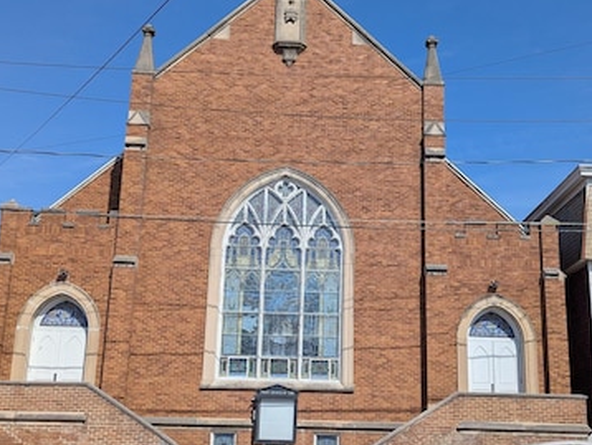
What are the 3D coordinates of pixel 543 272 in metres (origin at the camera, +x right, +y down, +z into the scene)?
(7.11, 1.42, 21.06)

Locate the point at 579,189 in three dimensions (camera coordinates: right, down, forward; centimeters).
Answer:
(940, -110, 2444)

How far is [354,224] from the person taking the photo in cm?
2163

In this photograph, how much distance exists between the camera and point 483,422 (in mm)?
16775

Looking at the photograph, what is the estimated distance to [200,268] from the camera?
21.1m

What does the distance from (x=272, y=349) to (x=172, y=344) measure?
2734 millimetres

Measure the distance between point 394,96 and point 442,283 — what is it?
614 cm

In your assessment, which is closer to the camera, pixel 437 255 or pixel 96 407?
pixel 96 407

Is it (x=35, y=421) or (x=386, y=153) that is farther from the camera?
(x=386, y=153)

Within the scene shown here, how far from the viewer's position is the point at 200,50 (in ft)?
76.5

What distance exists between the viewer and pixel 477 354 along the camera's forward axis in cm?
2067

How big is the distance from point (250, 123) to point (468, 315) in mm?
8515

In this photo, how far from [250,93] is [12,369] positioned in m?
10.4

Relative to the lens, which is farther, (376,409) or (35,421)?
(376,409)

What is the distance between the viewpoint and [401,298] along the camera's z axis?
2088 centimetres

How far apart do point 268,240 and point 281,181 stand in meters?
1.85

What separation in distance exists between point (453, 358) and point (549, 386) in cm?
274

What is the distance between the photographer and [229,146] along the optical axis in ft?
72.9

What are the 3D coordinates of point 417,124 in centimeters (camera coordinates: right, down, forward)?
(369, -295, 2272)

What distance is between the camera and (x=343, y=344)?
2060cm

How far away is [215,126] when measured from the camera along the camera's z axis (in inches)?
881
